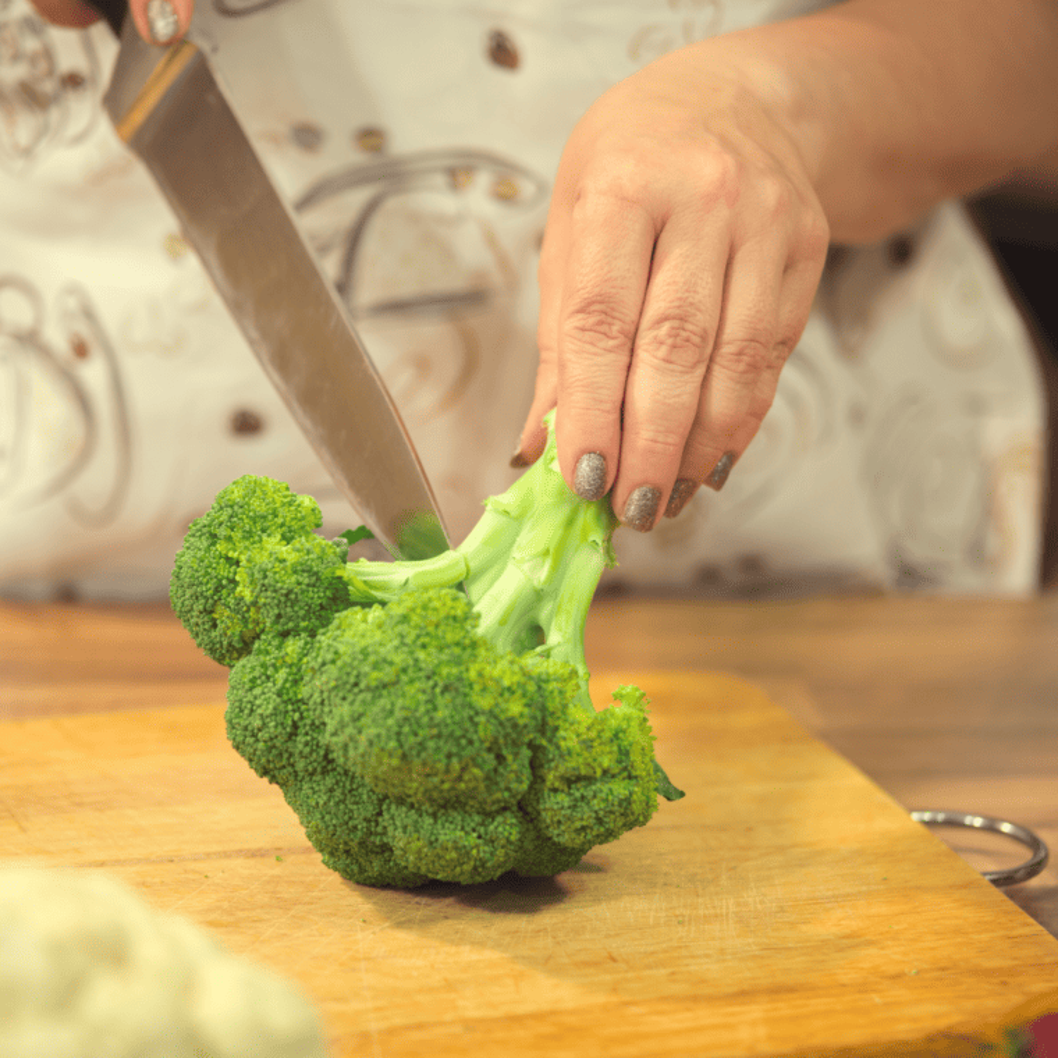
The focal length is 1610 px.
Determine the additional camera distance of the knife blade @ (274, 286) over the green broccoli @ (422, 684). Write numbers in words.
Ninety-three millimetres
distance from the knife blade @ (274, 286) to the metal ring @ (997, 828)? Write numbers in words.
Two hundred seventy millimetres
Quick one: depth of the metal ring @ (997, 828)? Write numbers in words.
Four hundred seventy-six millimetres
Give me the depth of the broccoli stem @ (539, 564). Write numbers in words.
Four hundred fifty-three millimetres
distance pixel (609, 429) and the green broccoli @ (422, 684)
Write numbers in words.
Ninety-one millimetres
Identify the one closer to the camera: pixel (482, 826) or pixel (890, 59).
Pixel (482, 826)
Could you estimate how far pixel (609, 429) is from the camera? Write numbers in words.
Four hundred thirty-eight millimetres
Pixel (693, 835) is how far from the broccoli stem @ (539, 564)? Write numbers in words.
Eighty-nine millimetres
